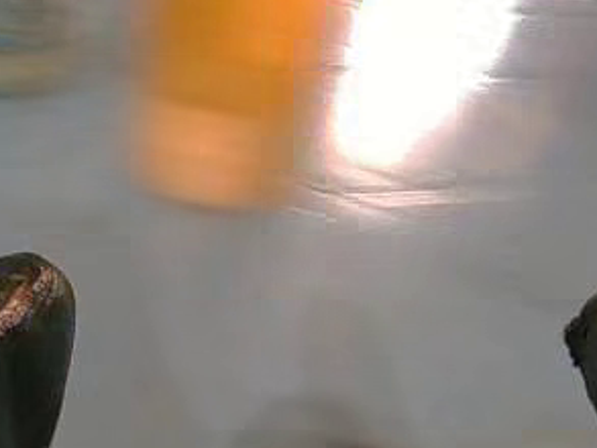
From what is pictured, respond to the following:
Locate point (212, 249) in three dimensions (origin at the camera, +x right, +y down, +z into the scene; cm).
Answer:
(-2.7, 0.8, 25.9)

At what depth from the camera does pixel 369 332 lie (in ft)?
0.772

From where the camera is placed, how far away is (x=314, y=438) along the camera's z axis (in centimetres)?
18.8

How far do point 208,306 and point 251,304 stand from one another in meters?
0.013

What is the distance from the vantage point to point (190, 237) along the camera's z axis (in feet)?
0.861

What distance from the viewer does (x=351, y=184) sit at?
1.060ft

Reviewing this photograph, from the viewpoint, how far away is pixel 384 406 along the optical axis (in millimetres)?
205

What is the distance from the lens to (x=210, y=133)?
0.269 meters

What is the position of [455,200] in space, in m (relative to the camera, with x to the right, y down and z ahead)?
(0.062, -0.009, 0.331)

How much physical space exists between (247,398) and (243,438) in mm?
15

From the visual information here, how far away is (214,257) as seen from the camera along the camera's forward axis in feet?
0.834

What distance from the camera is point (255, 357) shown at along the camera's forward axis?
213 mm

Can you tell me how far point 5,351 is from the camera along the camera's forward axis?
7.8 centimetres

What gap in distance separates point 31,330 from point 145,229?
178 mm

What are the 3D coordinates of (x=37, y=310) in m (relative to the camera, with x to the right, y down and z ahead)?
(-0.029, 0.010, 0.088)
